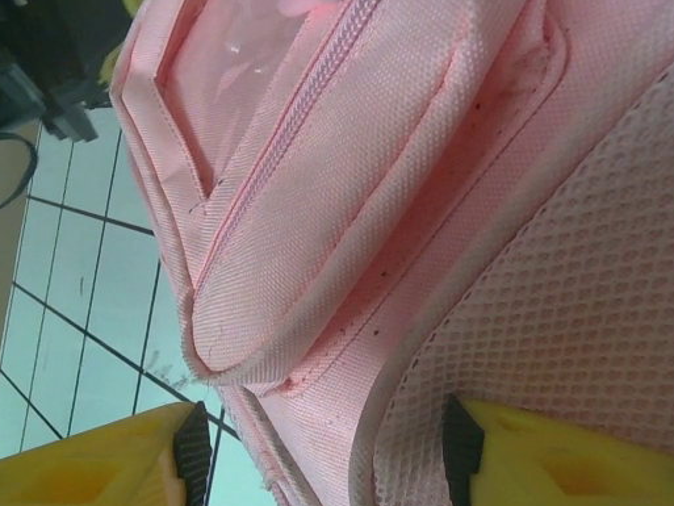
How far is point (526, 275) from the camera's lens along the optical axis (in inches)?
3.28

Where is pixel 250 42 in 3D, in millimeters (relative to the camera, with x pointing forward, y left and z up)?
(145, 25, 60)

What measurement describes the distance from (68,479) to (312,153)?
0.068 m

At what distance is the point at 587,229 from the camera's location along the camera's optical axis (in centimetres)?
7.9

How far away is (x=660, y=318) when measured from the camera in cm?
7.8

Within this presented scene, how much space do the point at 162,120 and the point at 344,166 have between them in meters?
0.102

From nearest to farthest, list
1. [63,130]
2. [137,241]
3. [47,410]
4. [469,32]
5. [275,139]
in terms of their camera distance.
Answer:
[469,32]
[275,139]
[63,130]
[137,241]
[47,410]

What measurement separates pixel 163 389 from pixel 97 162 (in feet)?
0.741

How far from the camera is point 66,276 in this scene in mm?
481

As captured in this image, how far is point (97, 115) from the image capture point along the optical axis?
0.468 metres

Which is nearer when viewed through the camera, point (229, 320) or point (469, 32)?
point (469, 32)

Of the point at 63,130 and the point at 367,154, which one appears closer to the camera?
the point at 367,154

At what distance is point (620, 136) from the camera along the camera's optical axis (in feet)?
0.245

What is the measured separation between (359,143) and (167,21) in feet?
0.396

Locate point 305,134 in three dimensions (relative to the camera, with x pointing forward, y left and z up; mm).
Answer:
(104, 6, 24)

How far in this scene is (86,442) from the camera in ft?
0.239

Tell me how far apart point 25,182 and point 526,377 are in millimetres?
624

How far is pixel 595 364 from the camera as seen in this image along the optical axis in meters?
0.084

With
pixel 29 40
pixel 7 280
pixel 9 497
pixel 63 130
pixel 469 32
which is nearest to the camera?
pixel 9 497

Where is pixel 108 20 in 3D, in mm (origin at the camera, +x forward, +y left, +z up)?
(256, 117, 119)

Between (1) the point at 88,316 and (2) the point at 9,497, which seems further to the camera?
(1) the point at 88,316

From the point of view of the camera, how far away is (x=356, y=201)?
0.094m

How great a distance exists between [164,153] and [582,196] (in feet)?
0.431
